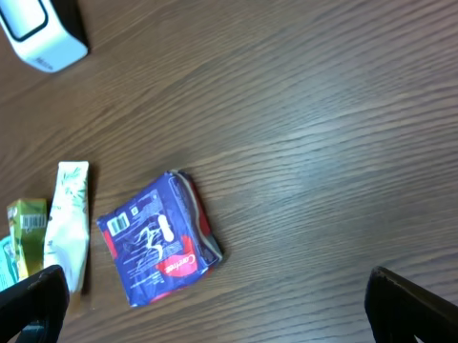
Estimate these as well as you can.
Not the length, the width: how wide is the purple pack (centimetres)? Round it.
~12 centimetres.
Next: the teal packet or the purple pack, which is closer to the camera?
The purple pack.
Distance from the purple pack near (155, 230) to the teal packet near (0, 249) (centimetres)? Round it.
~32 centimetres.
